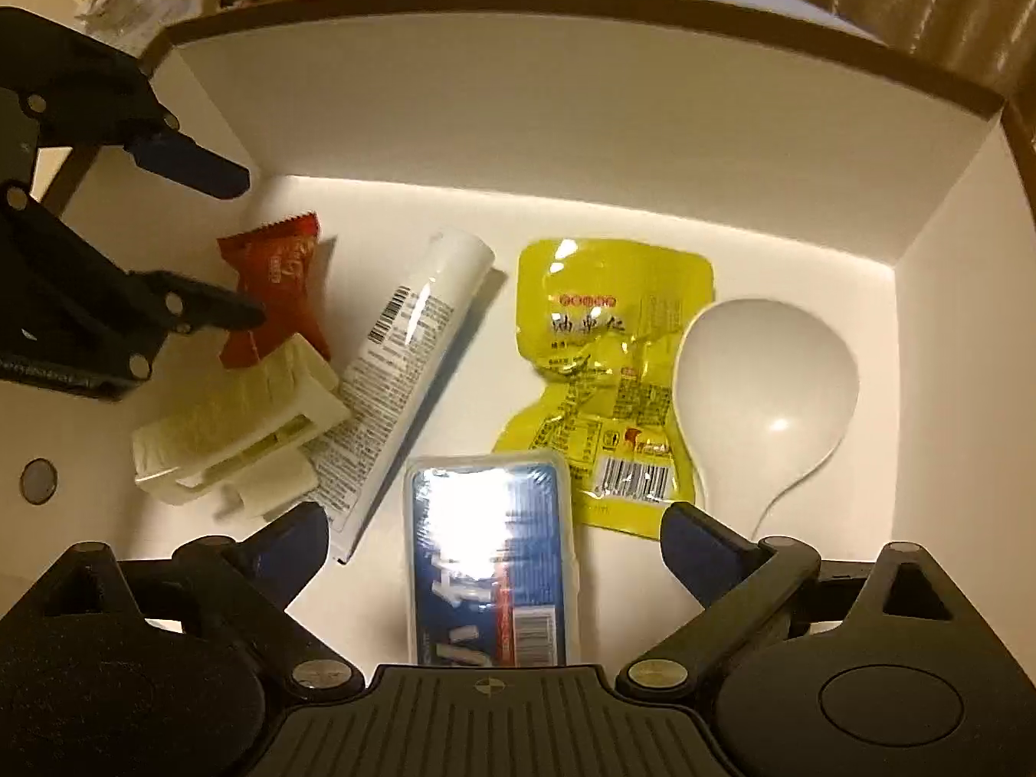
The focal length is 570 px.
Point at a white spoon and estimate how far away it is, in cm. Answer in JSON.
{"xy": [767, 393], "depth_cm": 19.4}
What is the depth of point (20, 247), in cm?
11.3
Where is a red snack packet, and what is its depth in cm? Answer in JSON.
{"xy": [276, 286], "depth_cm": 23.7}
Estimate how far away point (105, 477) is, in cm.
21.7
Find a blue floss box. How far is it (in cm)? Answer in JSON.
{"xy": [491, 577], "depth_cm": 17.4}
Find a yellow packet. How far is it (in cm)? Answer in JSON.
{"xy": [606, 378], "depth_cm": 20.3}
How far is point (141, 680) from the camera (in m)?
0.05
